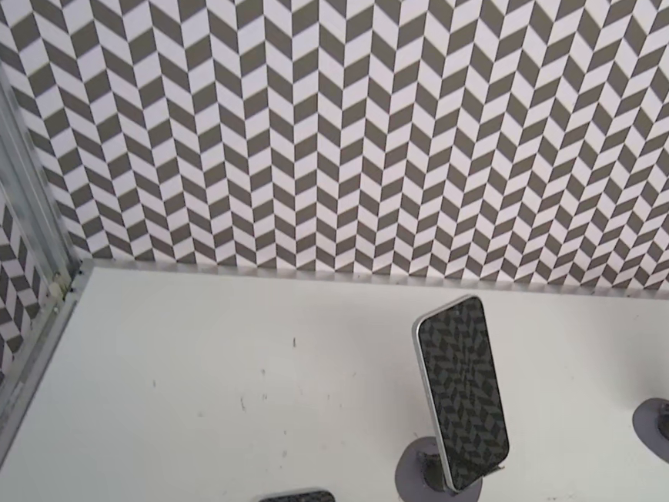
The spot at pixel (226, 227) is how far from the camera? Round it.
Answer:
From where the picture was taken, the spot at pixel (226, 227) is about 68 cm away.
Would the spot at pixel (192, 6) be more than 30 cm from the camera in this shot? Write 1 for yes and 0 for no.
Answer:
1
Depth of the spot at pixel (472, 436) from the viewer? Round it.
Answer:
The photo places the spot at pixel (472, 436) at a depth of 41 cm.
